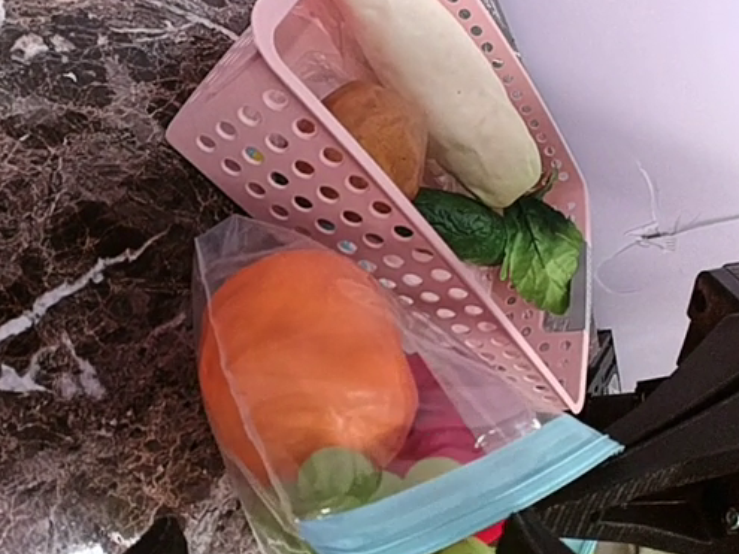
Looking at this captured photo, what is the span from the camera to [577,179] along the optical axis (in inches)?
15.71

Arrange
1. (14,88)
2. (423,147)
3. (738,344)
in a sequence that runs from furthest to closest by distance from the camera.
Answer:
(423,147) > (14,88) > (738,344)

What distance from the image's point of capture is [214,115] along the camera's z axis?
0.592ft

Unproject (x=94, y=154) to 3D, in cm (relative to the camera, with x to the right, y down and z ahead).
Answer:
(-10.8, -4.9, 17.8)

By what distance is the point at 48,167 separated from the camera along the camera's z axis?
0.534 feet

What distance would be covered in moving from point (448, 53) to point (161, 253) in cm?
19.5

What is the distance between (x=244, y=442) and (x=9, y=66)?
167mm

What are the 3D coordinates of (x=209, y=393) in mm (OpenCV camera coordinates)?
(-41, 31, 127)

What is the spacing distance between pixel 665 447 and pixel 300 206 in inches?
6.40

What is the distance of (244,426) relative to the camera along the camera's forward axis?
118 millimetres

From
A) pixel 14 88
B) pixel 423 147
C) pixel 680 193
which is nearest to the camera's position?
pixel 14 88

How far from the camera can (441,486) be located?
0.313 ft

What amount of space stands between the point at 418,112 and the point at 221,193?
0.104m

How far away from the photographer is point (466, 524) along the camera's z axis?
0.092 m

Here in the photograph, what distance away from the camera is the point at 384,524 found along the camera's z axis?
0.091 metres

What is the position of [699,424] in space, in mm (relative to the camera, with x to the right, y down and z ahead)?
(81, 36, 104)

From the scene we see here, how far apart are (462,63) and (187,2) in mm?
158

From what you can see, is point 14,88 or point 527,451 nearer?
point 527,451

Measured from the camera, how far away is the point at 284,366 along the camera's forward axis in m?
0.123

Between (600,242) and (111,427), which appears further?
(600,242)

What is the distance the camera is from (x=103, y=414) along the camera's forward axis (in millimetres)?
165

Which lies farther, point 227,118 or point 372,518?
point 227,118

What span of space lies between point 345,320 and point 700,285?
11.7 centimetres
